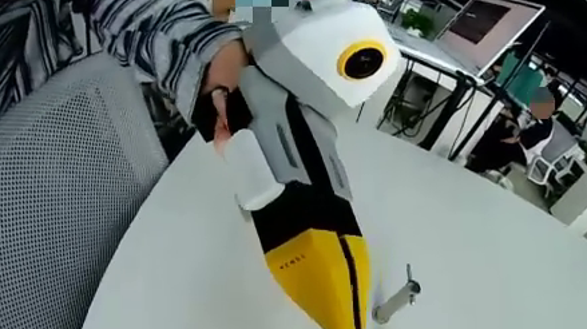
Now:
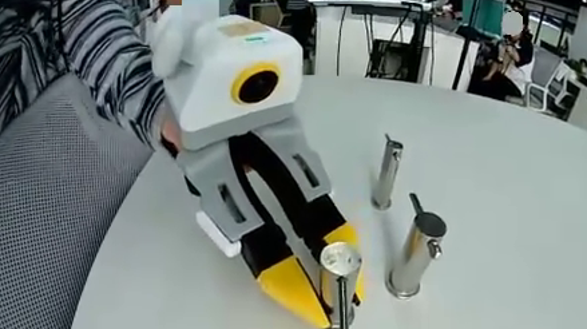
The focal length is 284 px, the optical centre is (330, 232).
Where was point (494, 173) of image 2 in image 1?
[483, 290]
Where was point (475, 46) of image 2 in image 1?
[499, 106]
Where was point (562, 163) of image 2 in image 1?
[546, 279]
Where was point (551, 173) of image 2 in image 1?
[533, 291]
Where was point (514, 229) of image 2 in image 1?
out of view
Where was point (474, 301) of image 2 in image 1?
out of view
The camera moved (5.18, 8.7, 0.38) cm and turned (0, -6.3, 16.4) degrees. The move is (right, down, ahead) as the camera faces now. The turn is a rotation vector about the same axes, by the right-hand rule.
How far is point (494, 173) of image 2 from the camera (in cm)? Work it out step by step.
Same point in image 1: (483, 290)
Lens distortion: too large to triangulate
Depth by eye ~ 31.4 cm
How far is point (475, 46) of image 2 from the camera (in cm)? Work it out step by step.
Same point in image 1: (499, 106)
Lens distortion: too large to triangulate
Depth by eye ~ 148.2 cm
